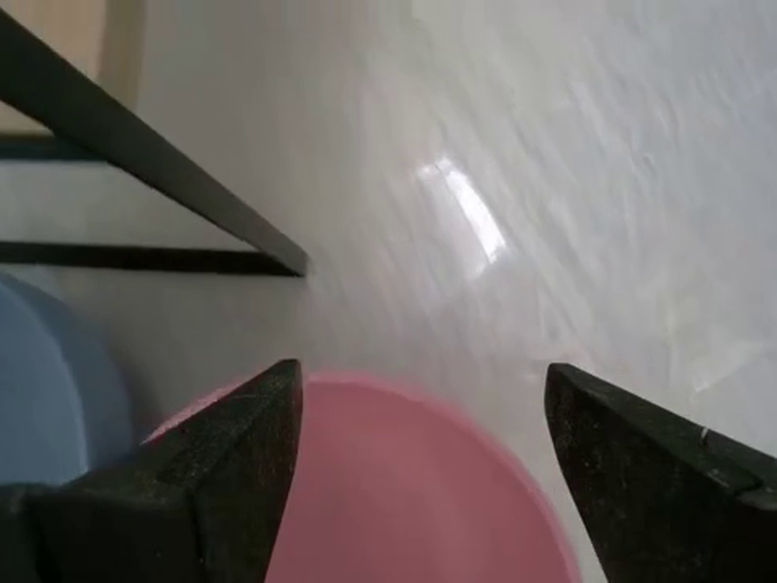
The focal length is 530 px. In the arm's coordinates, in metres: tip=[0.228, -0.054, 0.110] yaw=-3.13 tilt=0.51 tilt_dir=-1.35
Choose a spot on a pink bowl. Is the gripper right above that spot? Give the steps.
Pink bowl: at (416, 507)
Spot straight below the gripper: (433, 375)
Error right in the image ≈ -0.008 m
Error up in the image ≈ -0.053 m
Image right, in the arm's axes = (cos(yaw), sin(yaw)) = (cos(-3.13), sin(-3.13)) = (-1.000, -0.012)
Image up, in the arm's axes = (-sin(yaw), cos(yaw)) = (0.012, -1.000)
Move = error right * image right + error up * image up = -0.008 * (-1.000, -0.012) + (-0.053) * (0.012, -1.000) = (0.007, 0.053) m
Target = tip + move = (0.228, -0.054) + (0.007, 0.053) = (0.235, -0.001) m
Length of the move = sqrt(0.007^2 + 0.053^2) = 0.053 m
Lined up (within 0.02 m)? 0.053 >= 0.02, so no
